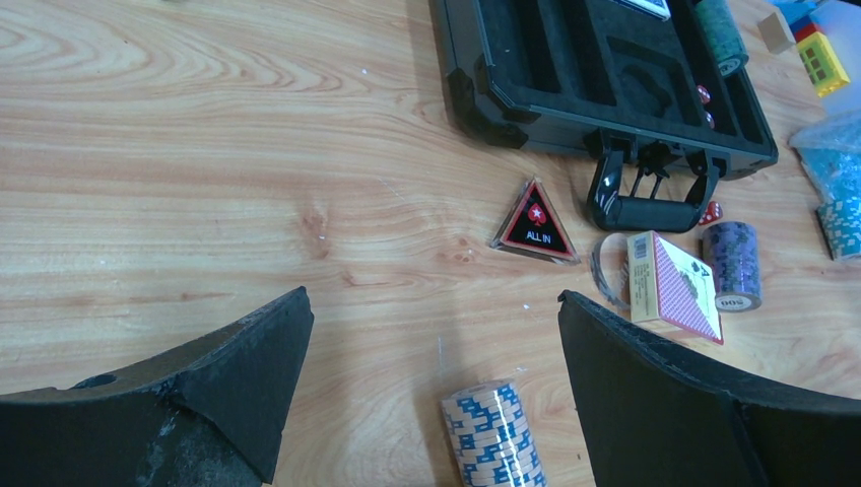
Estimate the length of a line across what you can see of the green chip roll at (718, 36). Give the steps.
Actual size ≈ 3.1 cm
Endpoints: (707, 41), (737, 28)
Size in the image = sqrt((737 - 707)^2 + (41 - 28)^2) = 33 px
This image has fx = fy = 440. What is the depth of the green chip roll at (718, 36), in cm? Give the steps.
Distance from the camera = focal length * actual size / size in the image = 440 * 3.1 / 33 = 41.3 cm
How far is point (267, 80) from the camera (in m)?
0.25
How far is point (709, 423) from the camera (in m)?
0.07
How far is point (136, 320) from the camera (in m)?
0.18
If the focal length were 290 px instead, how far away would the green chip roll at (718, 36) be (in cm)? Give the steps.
Distance from the camera = focal length * actual size / size in the image = 290 * 3.1 / 33 = 27.2 cm
